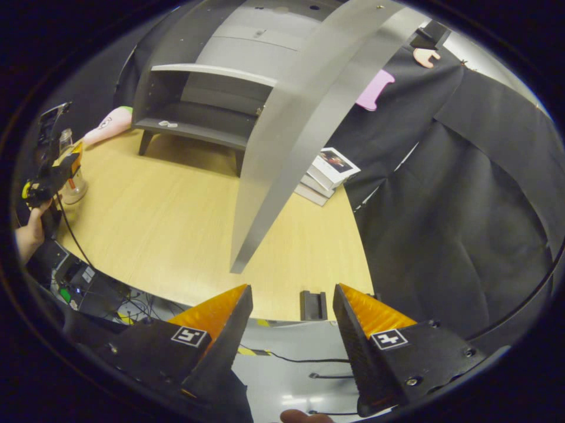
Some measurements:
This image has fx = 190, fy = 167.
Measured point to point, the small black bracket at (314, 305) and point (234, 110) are 844 mm apart.
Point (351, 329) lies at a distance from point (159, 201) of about 481 mm.
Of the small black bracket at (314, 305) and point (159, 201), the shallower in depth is the small black bracket at (314, 305).
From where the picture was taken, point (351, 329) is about 80 mm away.
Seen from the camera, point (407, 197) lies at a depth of 899 mm.
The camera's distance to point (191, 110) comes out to 567 mm.
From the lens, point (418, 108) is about 664 mm away.
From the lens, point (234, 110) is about 713 mm away.
